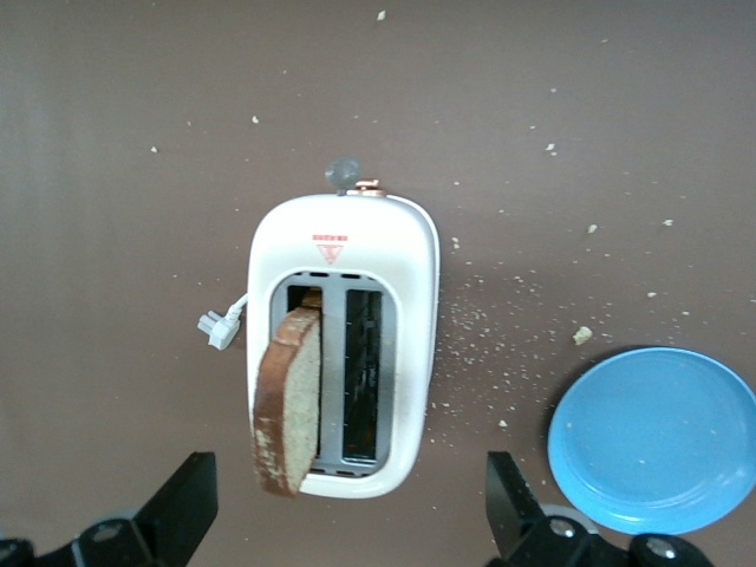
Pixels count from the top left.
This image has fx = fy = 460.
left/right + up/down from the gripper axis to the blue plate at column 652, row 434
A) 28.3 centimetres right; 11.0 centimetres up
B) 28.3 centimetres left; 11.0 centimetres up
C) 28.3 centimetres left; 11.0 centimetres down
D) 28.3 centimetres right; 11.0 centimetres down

D

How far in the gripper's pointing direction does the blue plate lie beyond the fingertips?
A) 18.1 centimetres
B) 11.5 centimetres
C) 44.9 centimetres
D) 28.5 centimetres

D

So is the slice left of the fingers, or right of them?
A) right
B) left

B

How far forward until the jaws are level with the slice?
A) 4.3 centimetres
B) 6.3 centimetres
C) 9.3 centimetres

C

